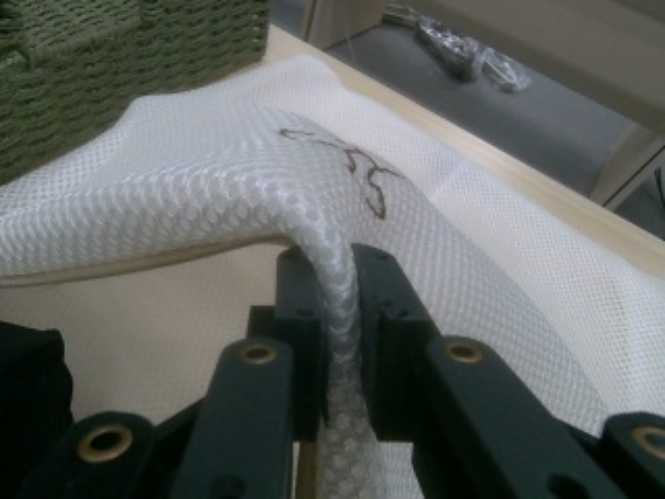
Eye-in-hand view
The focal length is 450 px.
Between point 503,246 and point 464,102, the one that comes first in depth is point 503,246.
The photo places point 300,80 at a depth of 0.41 metres.
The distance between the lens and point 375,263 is 0.09 metres.
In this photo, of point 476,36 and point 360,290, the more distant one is point 476,36.
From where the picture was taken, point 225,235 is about 0.09 metres away.
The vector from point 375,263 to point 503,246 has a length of 0.27 metres.
